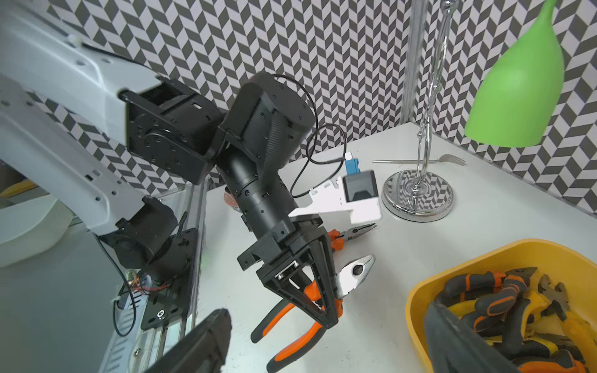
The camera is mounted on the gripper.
In which direction and by how much should the end effector translate sideways to align with the storage box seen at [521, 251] (centimetres)?
right 29.1 cm
What's the forward offset of the pliers seen at [351, 276] from the fingertips along the tool axis (centimetres)?
approx. 8.3 cm
how far ahead of the gripper tips is the storage box along its axis
(Unit: centimetres)
approx. 16.6 cm
